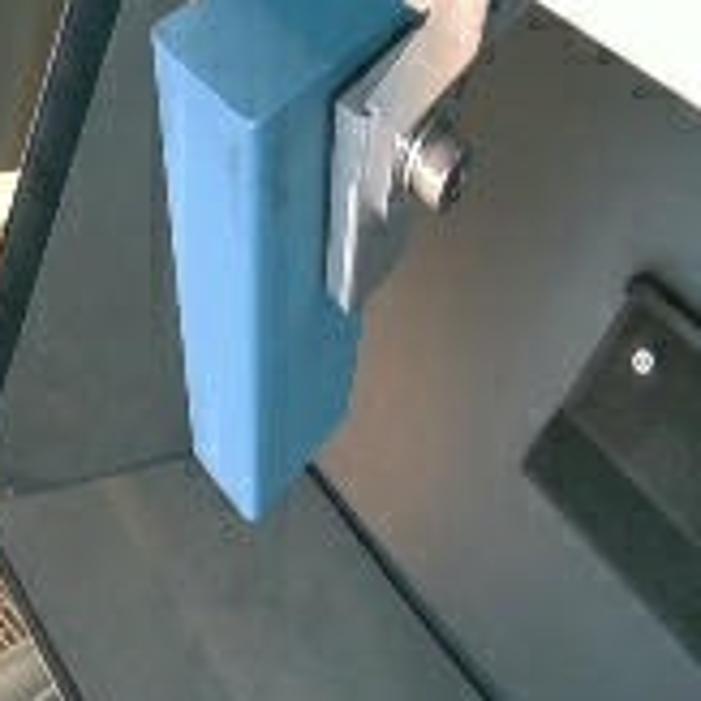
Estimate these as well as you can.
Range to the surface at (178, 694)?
449 millimetres

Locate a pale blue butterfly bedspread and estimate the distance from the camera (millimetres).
not in view

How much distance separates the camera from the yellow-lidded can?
yellow-lidded can not found

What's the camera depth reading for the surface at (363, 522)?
499 millimetres

